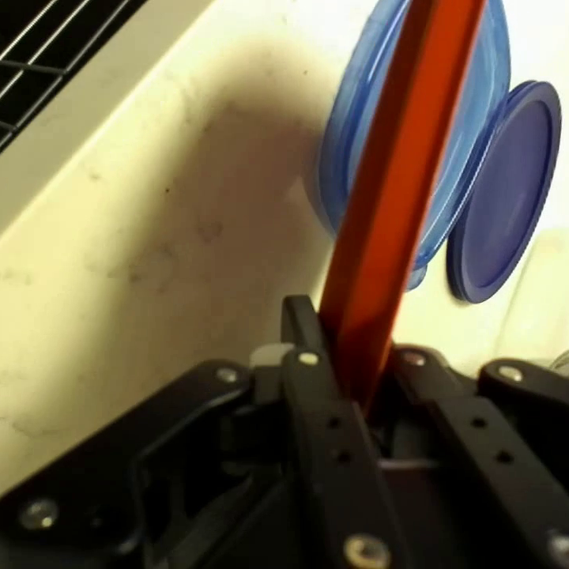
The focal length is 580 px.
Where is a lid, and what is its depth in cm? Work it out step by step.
Location: (513, 175)
Endpoints: (471, 302), (542, 82)
Size in pixels = sqrt((542 - 471)^2 + (302 - 82)^2) = 231 px
True size ≈ 19.0 cm
Depth = focal length * true size / size in pixels = 580 * 19.0 / 231 = 47.7 cm
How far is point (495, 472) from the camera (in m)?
0.09
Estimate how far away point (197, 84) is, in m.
0.22
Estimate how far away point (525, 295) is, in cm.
65.9
